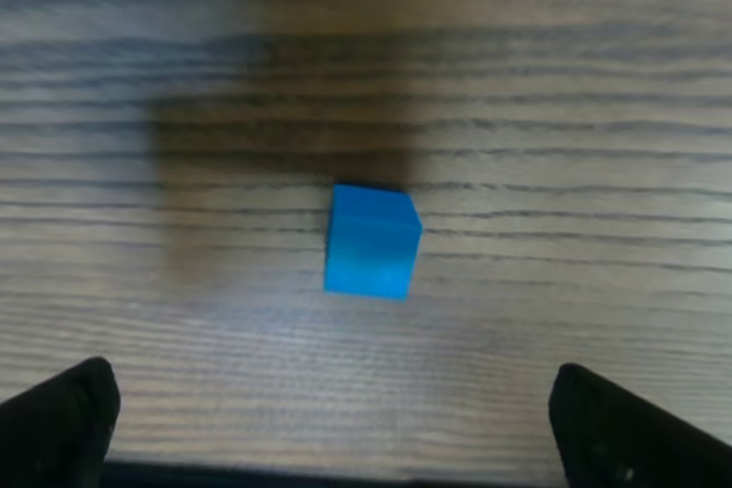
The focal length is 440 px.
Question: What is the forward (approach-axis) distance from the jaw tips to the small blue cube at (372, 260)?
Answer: Approximately 0.046 meters.

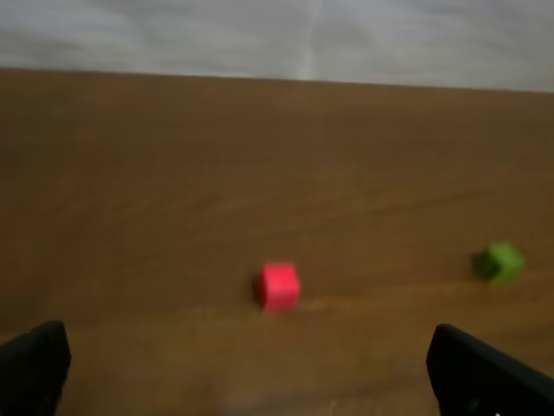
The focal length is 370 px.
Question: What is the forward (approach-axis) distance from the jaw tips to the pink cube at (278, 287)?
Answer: Approximately 0.167 meters.

